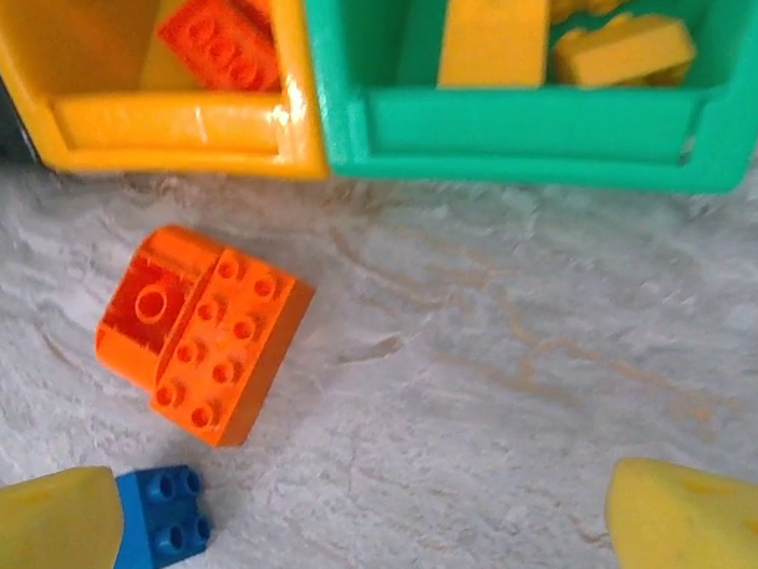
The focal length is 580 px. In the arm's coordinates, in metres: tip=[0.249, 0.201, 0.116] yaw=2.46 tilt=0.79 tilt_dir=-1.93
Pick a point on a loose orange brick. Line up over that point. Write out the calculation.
Loose orange brick: at (201, 332)
Spot straight below the gripper: (459, 468)
Gap right in the image ~ -0.085 m
Gap up in the image ~ 0.047 m
Image right, in the arm's axes = (cos(yaw), sin(yaw)) = (cos(2.46), sin(2.46)) = (-0.777, 0.630)
Image up, in the arm's axes = (-sin(yaw), cos(yaw)) = (-0.630, -0.777)
Move = gap right * image right + gap up * image up = -0.085 * (-0.777, 0.630) + 0.047 * (-0.630, -0.777) = (0.036, -0.090) m
Goal = tip + move = (0.249, 0.201) + (0.036, -0.090) = (0.285, 0.111) m
Distance to move = sqrt(0.036**2 + (-0.090)**2) = 0.097 m
Lined up before the move (within 0.02 m)? 0.097 >= 0.02, so no
